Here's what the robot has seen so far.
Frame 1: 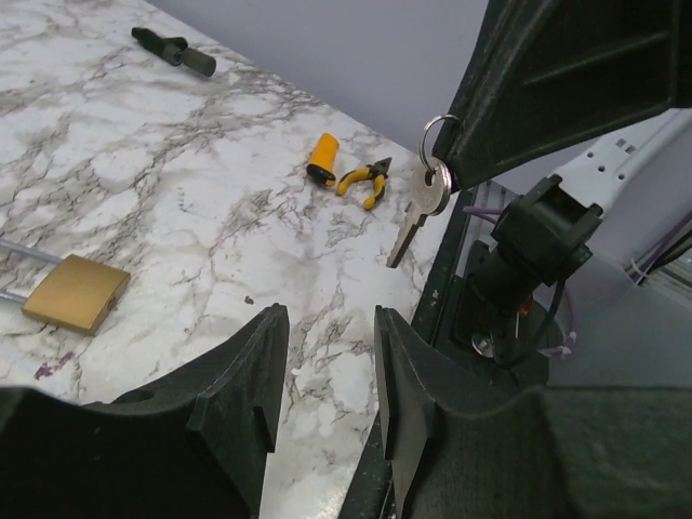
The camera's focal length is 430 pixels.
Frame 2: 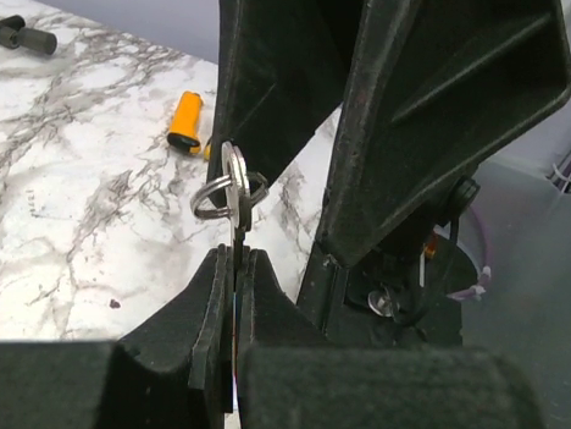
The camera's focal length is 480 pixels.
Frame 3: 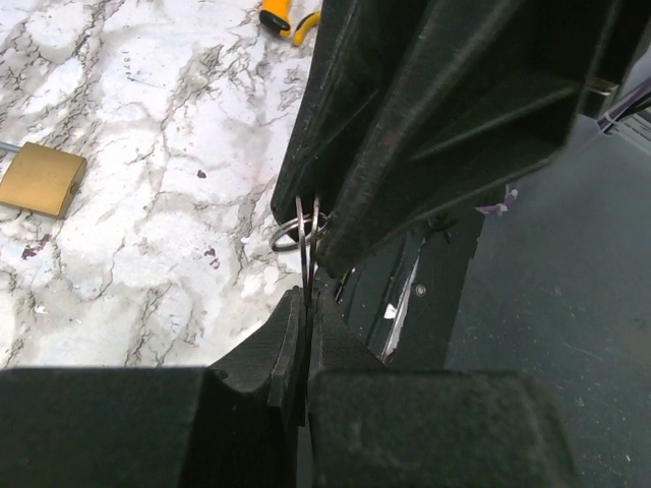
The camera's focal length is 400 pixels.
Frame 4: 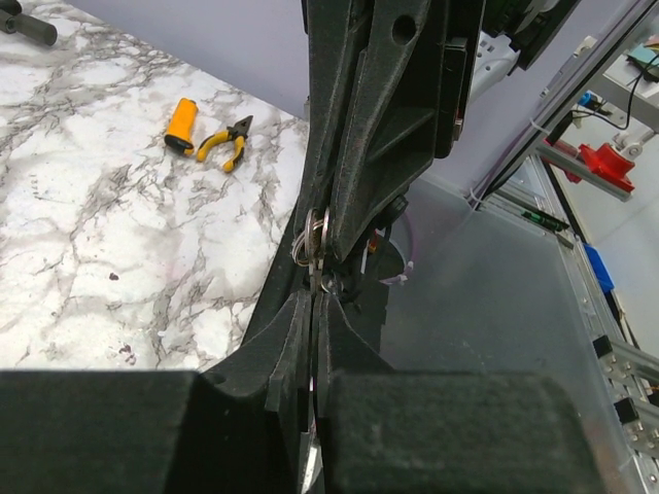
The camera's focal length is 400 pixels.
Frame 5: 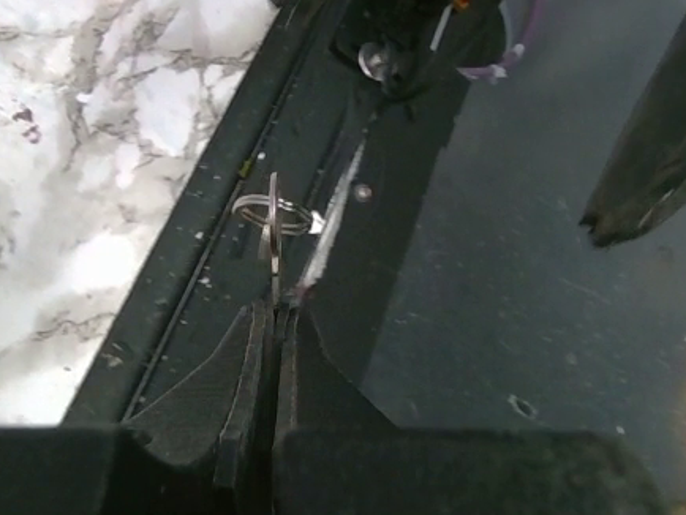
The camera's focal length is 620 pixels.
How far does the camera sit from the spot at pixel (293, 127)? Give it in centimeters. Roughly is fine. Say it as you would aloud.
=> forty centimetres
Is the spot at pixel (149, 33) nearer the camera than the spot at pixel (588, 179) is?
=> yes
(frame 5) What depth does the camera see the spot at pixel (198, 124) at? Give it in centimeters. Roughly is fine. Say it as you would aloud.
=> thirty-seven centimetres
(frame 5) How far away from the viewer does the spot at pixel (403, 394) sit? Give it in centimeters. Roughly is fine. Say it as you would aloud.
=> forty-one centimetres
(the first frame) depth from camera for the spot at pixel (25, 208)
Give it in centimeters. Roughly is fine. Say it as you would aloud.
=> thirty-five centimetres
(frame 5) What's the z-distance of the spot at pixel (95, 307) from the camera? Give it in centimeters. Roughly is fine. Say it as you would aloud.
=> thirty-two centimetres
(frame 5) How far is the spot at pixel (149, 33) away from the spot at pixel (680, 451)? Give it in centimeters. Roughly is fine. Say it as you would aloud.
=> fifty-four centimetres
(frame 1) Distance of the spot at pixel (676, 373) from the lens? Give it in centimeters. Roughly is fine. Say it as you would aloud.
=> fifty-four centimetres
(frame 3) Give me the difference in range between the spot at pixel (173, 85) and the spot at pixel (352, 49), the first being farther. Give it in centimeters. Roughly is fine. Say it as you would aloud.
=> thirty centimetres
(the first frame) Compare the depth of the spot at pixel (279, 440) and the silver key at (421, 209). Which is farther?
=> the spot at pixel (279, 440)
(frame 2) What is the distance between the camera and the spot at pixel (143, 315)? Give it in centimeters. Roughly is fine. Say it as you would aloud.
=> thirty-eight centimetres
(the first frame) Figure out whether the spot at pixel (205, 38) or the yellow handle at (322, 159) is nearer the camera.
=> the yellow handle at (322, 159)
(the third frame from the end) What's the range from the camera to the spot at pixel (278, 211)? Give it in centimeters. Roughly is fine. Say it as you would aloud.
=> twelve centimetres
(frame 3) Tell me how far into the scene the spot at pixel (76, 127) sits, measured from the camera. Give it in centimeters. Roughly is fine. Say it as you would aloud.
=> thirty-five centimetres
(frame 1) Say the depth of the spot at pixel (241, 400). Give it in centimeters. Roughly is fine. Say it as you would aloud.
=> nine centimetres
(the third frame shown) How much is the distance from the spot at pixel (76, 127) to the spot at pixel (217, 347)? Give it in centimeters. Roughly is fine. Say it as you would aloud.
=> twenty-three centimetres
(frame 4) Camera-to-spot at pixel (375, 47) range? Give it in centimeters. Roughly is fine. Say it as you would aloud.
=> fourteen centimetres
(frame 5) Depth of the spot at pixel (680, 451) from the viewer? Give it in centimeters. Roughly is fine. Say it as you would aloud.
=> fifty-five centimetres
